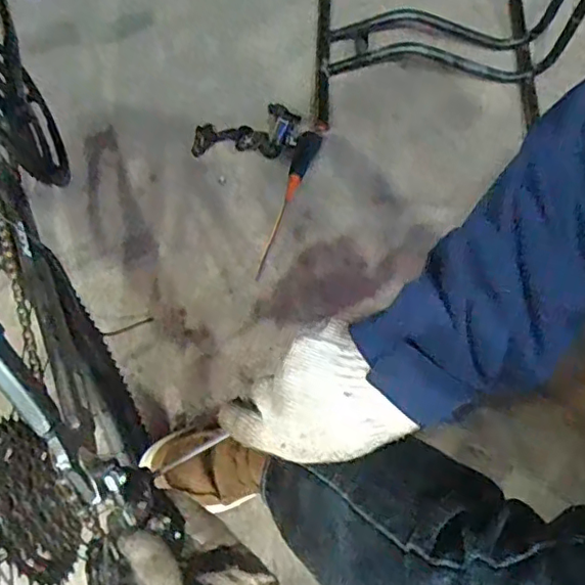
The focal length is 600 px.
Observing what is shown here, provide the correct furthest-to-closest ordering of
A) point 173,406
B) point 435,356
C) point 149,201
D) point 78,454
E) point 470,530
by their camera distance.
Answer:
point 149,201 → point 173,406 → point 78,454 → point 435,356 → point 470,530

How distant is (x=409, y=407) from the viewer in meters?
0.38

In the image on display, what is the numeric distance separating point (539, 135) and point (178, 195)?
681 millimetres

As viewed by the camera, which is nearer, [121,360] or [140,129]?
[121,360]

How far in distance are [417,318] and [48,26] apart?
0.97m

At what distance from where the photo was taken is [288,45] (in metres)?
1.06

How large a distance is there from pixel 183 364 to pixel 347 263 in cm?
28.7

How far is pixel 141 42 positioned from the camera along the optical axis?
108.4 centimetres

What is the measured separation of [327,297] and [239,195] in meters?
0.23

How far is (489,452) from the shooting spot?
30.87 inches

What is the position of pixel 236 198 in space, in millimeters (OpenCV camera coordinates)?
(-90, -151, 963)

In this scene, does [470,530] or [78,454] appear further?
[78,454]

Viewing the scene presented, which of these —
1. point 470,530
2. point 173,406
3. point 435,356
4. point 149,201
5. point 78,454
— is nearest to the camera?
point 470,530

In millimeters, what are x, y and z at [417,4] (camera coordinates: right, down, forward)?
(236, -543, 1127)

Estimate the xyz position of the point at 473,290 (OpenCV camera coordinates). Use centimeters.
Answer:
(11.3, -0.1, 37.5)

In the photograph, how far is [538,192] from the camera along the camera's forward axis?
36.2cm

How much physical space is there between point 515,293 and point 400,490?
0.14 meters

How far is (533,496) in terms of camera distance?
74.9 cm

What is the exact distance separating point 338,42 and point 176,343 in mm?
603

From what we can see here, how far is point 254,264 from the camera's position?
2.979 ft

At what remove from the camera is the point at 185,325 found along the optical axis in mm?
858

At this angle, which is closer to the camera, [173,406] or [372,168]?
[173,406]

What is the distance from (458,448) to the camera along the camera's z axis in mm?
788
